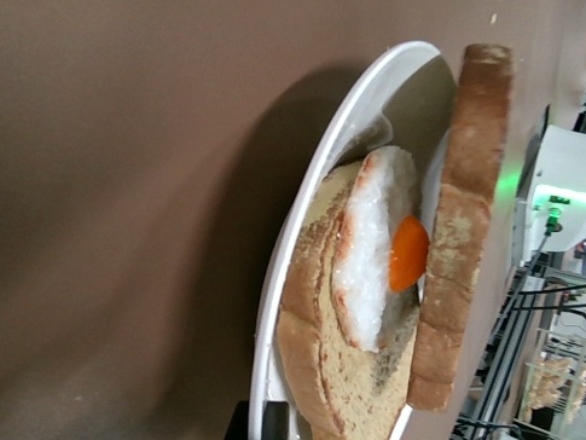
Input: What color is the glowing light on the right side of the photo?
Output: The glowing light is green.
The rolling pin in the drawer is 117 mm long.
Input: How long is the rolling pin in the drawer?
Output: The rolling pin in the drawer is 117 mm long.
Input: How far from the camera would you say point (427, 289) is, in centimetres?
Output: 17.9
Input: Is it the case that point (87, 82) is closer to the camera than point (288, 326)? Return a boolean.
Output: true
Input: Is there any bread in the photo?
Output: Yes, there is bread in the photo.
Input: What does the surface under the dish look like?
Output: It is a plain, smooth brown surface.
